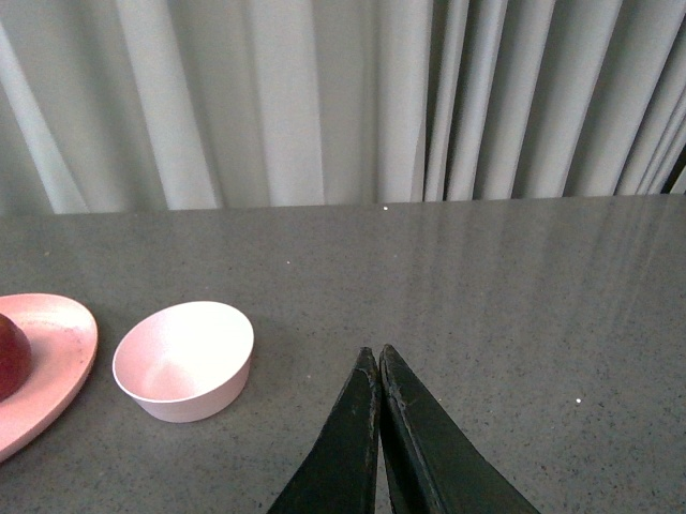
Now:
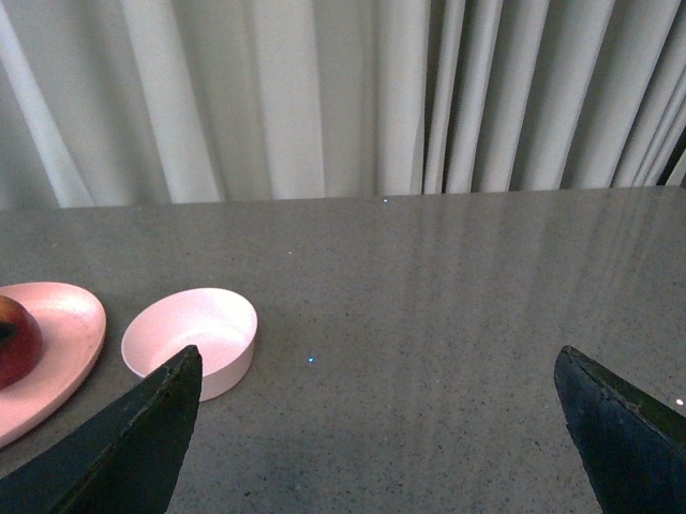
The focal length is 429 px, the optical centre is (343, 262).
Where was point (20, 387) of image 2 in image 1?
[8, 405]
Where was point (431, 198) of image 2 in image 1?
[432, 206]
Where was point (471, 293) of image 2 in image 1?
[473, 306]
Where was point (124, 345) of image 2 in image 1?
[116, 361]
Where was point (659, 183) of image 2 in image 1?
[663, 191]
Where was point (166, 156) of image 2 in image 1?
[163, 162]
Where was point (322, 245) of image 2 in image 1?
[321, 255]
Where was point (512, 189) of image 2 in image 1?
[515, 196]
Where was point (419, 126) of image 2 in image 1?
[420, 133]
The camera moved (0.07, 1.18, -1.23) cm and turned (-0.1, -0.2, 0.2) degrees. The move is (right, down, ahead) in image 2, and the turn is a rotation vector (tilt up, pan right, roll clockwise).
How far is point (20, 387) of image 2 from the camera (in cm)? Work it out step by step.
In image 1: (8, 405)
Lens distortion: small
Corrected for the turn = (8, 405) rotated by (0.1, 0.2, -0.2) degrees = (11, 405)
Disparity in y = 405 − 387 = 18 px
Pixels from centre = 405 − 262 = 143 px
Depth = (focal length × move down − pixels from centre × move ahead) ÷ disparity = (429 × 1.18 − 143 × (-1.23)) ÷ 18 = (506.22 − (-175.89)) ÷ 18 = 682.11 ÷ 18 = 37.9 cm
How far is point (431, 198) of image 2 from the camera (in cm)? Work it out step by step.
In image 1: (432, 206)
Lens distortion: small
Corrected for the turn = (432, 206) rotated by (0.1, 0.2, -0.2) degrees = (433, 205)
Disparity in y = 205 − 198 = 7 px, too small to triangulate
Estimated depth ≈ 73.2 cm
